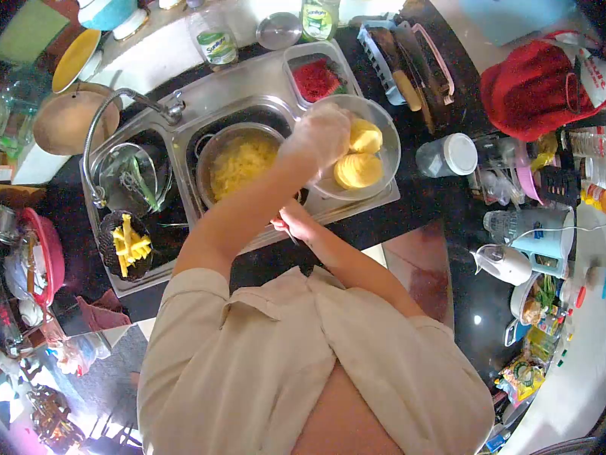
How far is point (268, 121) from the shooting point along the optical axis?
1.794ft

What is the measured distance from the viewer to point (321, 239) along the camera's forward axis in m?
0.48

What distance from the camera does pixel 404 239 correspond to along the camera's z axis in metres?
1.16

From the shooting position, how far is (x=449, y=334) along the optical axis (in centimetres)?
26.6

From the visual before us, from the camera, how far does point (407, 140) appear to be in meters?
0.54

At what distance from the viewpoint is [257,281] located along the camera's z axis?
512 mm

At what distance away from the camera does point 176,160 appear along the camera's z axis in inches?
20.60

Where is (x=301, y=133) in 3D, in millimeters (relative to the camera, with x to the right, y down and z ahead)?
(-1, -147, 346)

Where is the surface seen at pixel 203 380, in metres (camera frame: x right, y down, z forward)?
(-0.083, 0.127, 0.150)

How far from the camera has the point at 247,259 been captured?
0.51 metres

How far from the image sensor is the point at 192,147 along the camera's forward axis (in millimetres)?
547

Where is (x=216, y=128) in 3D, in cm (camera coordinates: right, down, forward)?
(-22.3, -25.7, 53.9)
